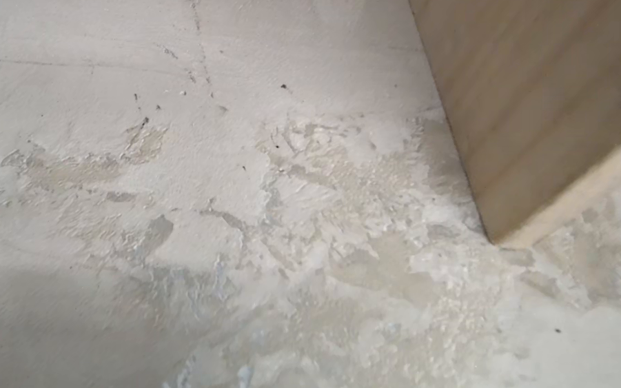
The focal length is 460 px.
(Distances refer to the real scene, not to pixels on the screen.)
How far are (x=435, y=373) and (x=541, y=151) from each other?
78 mm

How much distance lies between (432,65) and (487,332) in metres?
0.12

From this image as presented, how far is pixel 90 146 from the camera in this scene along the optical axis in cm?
18.7

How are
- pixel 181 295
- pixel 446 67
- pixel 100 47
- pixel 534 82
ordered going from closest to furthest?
pixel 181 295, pixel 534 82, pixel 100 47, pixel 446 67

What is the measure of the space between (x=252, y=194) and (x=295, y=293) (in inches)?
1.62

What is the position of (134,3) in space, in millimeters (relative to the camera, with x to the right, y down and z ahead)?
(-97, -101, 239)

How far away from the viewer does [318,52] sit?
0.810 ft

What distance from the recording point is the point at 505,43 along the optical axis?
20.2cm

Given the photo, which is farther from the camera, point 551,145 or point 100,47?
point 100,47

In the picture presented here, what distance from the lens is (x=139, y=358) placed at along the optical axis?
152 mm

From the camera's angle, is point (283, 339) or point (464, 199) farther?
point (464, 199)

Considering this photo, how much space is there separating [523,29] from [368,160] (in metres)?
0.07

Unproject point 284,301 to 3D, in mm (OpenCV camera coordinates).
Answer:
(-11, 36, 176)

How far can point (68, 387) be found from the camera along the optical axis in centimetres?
14.1

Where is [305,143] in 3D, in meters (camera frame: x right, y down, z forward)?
(-0.004, -0.022, 0.215)

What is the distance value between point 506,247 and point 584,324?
3.2 centimetres

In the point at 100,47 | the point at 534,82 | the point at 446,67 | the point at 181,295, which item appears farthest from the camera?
the point at 446,67

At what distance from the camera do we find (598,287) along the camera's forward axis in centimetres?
21.1

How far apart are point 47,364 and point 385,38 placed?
218 mm

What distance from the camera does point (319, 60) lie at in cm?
24.4

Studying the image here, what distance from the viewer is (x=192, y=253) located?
176 mm

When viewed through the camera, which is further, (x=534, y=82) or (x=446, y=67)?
(x=446, y=67)

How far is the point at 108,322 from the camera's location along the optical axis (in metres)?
0.15
